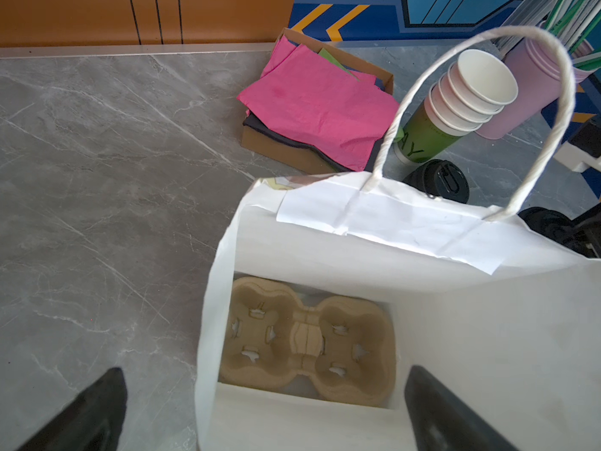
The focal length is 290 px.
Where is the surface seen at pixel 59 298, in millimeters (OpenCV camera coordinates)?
(-279, 79, 303)

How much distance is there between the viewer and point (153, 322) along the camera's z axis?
0.325 metres

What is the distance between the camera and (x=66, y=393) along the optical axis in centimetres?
27.8

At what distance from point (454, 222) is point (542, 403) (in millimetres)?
127

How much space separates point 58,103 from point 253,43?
0.344 m

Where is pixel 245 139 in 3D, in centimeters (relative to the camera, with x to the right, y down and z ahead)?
(-8.7, -12.3, 42.9)

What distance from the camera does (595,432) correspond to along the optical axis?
17.6 cm

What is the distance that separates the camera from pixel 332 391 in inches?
12.68

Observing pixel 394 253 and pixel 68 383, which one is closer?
pixel 394 253

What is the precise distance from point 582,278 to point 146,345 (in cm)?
38.0

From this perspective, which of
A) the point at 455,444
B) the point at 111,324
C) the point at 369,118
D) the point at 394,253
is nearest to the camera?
the point at 455,444

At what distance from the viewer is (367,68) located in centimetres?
51.8

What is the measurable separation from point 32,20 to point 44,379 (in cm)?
47.8

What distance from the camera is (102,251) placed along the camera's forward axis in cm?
33.2

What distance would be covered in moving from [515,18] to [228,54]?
0.709 m

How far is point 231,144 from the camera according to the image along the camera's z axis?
17.28 inches

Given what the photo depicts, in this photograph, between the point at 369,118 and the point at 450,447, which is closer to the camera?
the point at 450,447

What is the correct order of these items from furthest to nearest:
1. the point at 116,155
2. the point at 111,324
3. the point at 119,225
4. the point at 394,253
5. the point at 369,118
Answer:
the point at 369,118, the point at 116,155, the point at 119,225, the point at 111,324, the point at 394,253

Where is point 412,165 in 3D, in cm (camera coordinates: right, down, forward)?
(19.1, -9.9, 52.7)

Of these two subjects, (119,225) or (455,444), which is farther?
(119,225)

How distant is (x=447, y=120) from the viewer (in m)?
0.427

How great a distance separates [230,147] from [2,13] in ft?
1.235

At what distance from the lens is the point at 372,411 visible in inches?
12.15
